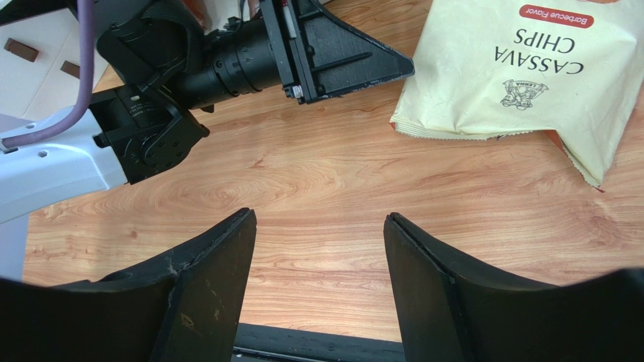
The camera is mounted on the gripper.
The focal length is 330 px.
Question: Would you say the white-red chips bag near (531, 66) is left or right of the gripper?
Answer: right

Question: How much further along its pointing direction must the tool tip go to reach the level of the white-red chips bag? Use mm. Roughly is fine. Say it as you would aloud.
Answer: one hundred fifty millimetres

